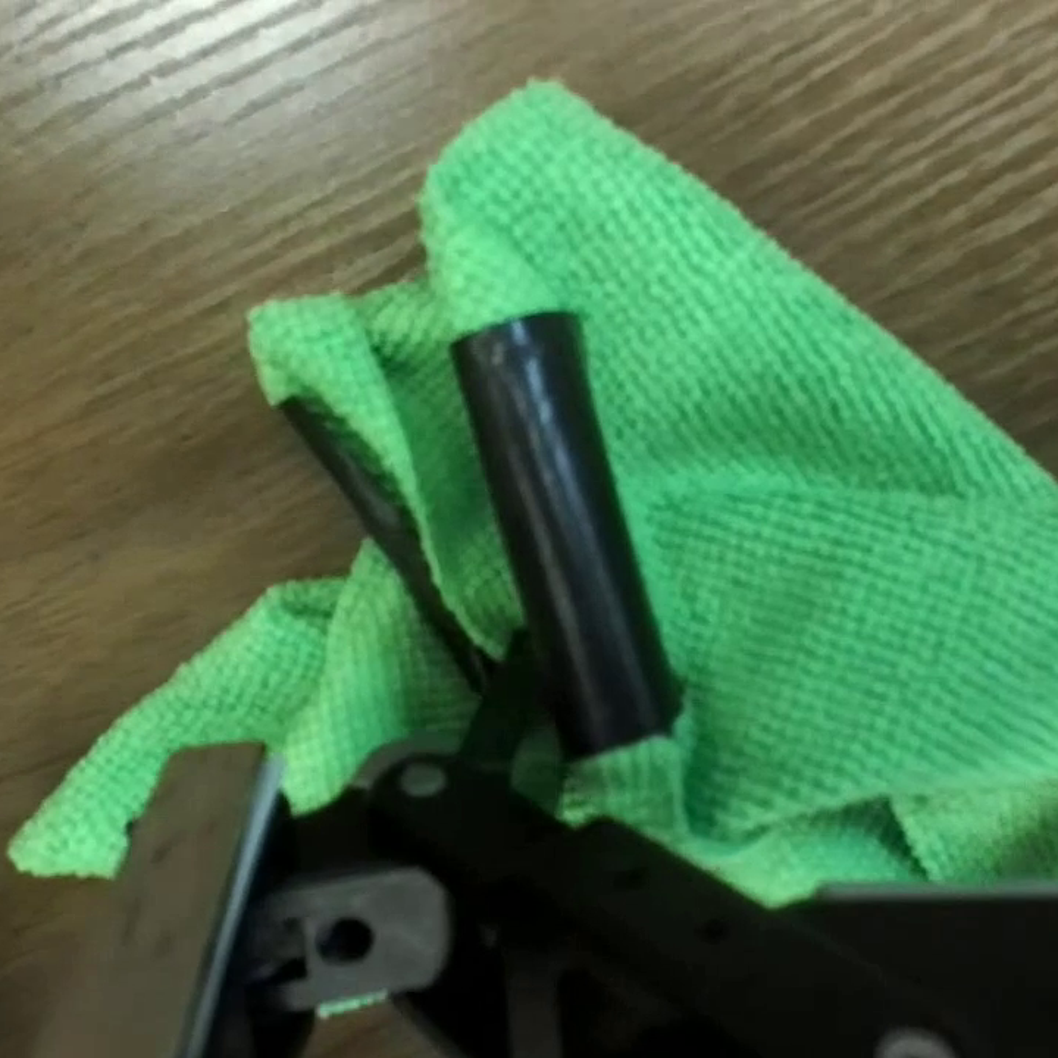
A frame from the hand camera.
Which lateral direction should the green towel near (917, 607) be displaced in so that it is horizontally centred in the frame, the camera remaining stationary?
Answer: Left.
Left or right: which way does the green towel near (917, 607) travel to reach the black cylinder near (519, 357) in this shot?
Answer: Left.
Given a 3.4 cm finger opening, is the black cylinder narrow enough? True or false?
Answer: True.
